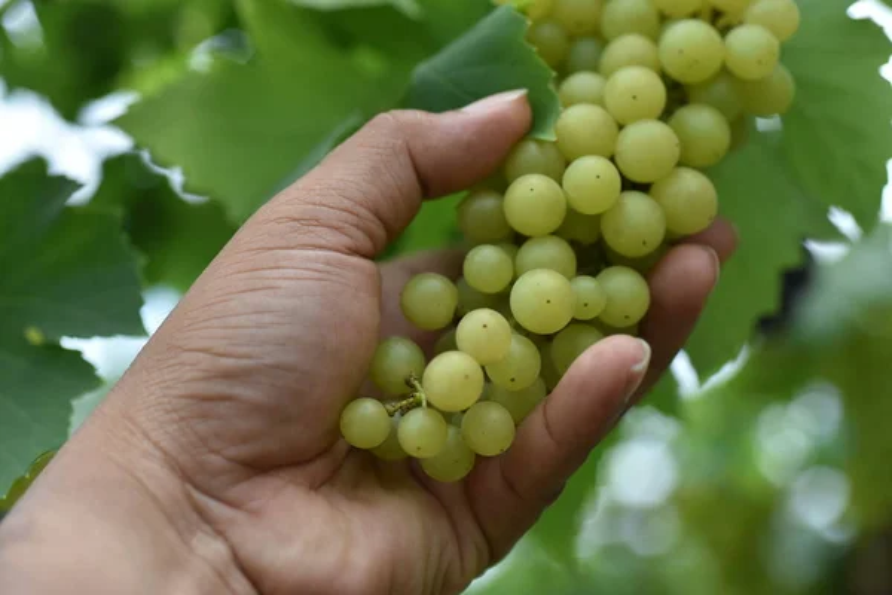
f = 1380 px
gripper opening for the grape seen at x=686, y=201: 14 mm
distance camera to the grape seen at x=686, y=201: 297 mm
